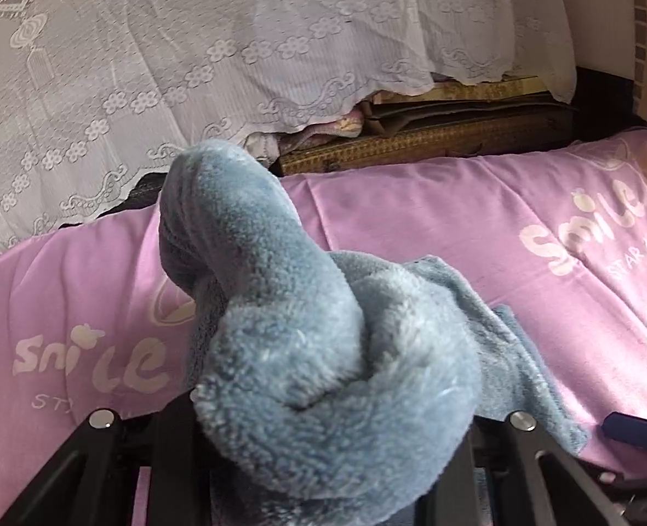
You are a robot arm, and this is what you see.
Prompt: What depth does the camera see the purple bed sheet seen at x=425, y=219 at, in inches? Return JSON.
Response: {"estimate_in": 14.0}

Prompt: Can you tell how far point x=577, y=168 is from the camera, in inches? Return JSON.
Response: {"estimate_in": 14.3}

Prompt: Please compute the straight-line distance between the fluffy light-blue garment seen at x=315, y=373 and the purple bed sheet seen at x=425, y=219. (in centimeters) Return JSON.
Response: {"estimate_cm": 31.9}

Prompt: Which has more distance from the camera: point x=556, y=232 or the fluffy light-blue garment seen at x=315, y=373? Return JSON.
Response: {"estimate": "point x=556, y=232"}

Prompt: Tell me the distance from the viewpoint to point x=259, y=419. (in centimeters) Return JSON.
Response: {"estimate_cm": 6.1}

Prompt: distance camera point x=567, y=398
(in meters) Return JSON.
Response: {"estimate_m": 0.184}

